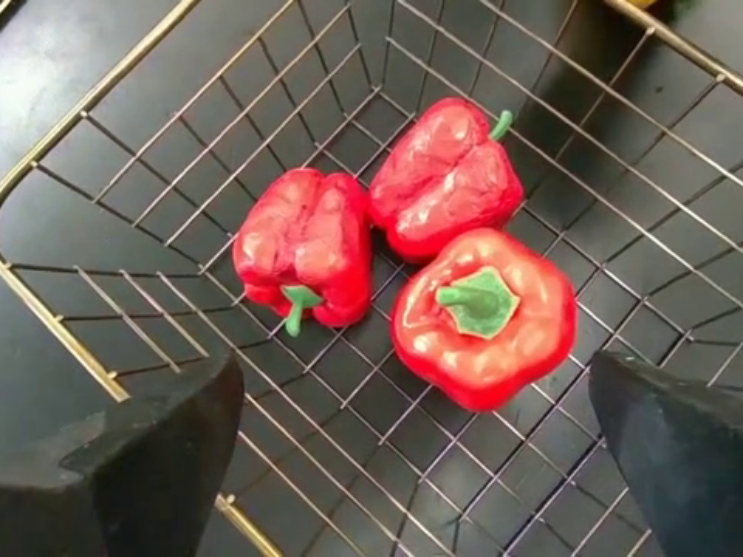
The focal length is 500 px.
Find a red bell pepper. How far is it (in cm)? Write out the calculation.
Pixel: (448, 191)
Opposite edges: (370, 208), (503, 149)
Span in pixels = √((503 - 370)² + (208 - 149)²) = 145 px
Actual span ≈ 7.0 cm
Distance = focal length · actual span / span in pixels = 500 · 7.0 / 145 = 24.1 cm
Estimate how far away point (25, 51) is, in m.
0.33
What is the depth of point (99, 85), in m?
0.18
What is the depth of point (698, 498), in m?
0.07
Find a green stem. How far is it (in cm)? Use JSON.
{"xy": [505, 118], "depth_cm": 25.2}
